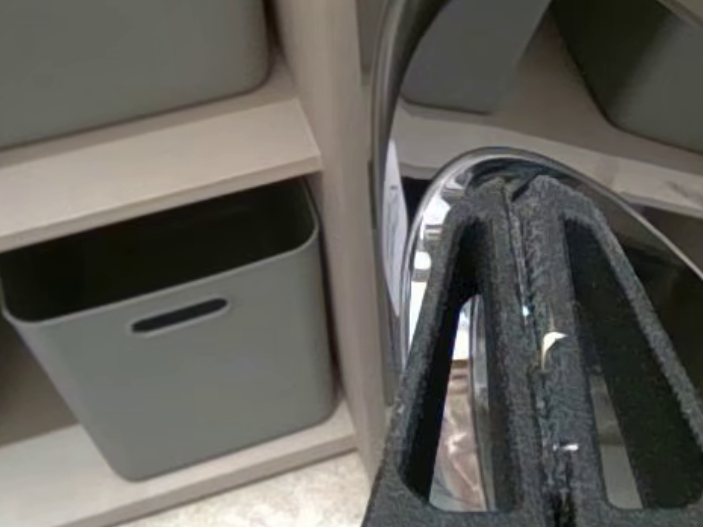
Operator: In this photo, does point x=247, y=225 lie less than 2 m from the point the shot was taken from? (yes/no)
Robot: Yes.
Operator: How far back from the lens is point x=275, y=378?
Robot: ~0.955 m.
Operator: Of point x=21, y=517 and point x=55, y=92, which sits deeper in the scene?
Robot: Point x=21, y=517.
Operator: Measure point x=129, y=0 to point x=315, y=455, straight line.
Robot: ~0.562 m.
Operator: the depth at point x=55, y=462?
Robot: ~1.049 m.
